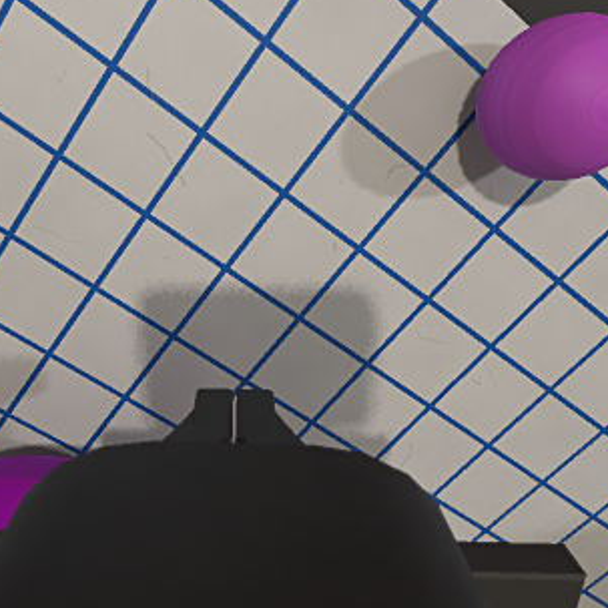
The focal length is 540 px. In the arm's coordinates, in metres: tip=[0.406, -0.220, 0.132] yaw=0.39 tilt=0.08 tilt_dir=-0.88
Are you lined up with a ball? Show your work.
Ball: pixel (568, 97)
Going straight down, the gripper lands at: (233, 295)
Error right in the image ≈ 0.071 m
Error up in the image ≈ 0.066 m
Image right, in the arm's axes = (cos(yaw), sin(yaw)) = (cos(0.39), sin(0.39)) = (0.925, 0.380)
Image up, in the arm's axes = (-sin(yaw), cos(yaw)) = (-0.380, 0.925)
Move = error right * image right + error up * image up = 0.071 * (0.925, 0.380) + 0.066 * (-0.380, 0.925) = (0.041, 0.088) m
New position = tip + move = (0.406, -0.220) + (0.041, 0.088) = (0.447, -0.132) m
Distance to move = sqrt(0.041^2 + 0.088^2) = 0.097 m
Lined up (within 0.02 m)? 0.097 >= 0.02, so no
